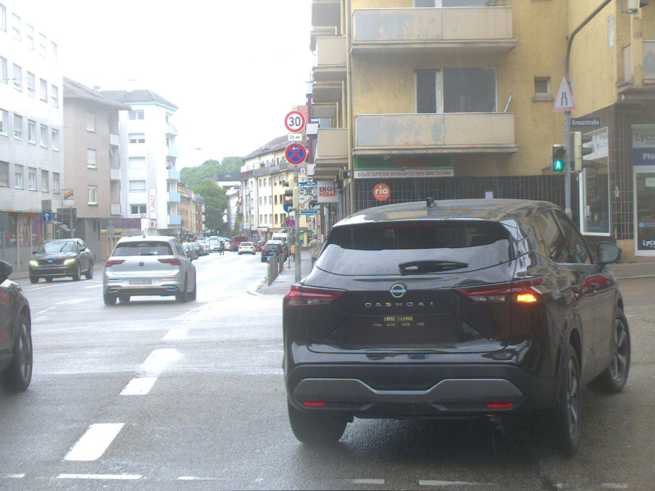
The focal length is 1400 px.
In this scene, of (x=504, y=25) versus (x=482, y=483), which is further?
(x=504, y=25)

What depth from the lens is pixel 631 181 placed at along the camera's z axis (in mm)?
33584

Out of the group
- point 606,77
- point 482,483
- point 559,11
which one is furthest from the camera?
point 559,11

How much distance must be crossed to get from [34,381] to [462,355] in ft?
17.9

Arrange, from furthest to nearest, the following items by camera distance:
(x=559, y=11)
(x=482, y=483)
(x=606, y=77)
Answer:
(x=559, y=11) → (x=606, y=77) → (x=482, y=483)

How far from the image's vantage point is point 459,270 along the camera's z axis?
8020 mm

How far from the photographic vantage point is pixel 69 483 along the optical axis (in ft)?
26.9

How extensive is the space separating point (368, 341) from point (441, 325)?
436 mm

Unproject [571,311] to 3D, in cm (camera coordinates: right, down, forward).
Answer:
(139, 37, 803)

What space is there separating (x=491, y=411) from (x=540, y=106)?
32295 mm

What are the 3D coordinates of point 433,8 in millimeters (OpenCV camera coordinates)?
(2889, -6405, 38145)

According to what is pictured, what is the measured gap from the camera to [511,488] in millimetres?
7950

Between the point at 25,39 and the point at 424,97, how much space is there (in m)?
44.0

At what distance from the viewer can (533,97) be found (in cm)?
3945

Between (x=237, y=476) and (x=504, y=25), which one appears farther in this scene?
(x=504, y=25)

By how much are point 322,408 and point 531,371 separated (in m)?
1.25

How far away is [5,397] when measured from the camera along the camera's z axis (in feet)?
38.8

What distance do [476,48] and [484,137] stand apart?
246cm

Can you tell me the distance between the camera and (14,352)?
11.6m

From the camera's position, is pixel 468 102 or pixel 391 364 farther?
pixel 468 102

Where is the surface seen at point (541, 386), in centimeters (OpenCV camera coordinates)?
(121, 80, 794)

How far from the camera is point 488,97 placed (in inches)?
1688

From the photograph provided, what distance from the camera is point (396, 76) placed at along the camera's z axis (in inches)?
1550
